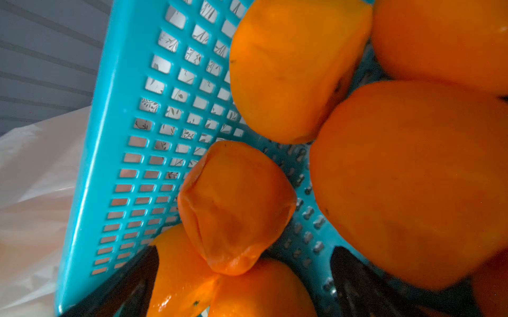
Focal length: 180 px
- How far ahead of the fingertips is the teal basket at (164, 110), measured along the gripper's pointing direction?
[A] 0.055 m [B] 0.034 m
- B
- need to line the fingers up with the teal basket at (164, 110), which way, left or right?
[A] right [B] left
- B
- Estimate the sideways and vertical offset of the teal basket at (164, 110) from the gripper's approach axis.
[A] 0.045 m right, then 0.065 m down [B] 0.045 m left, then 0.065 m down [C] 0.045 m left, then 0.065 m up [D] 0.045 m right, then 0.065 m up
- C
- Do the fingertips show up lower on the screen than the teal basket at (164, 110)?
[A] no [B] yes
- B
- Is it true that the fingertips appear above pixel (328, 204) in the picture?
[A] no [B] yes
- A
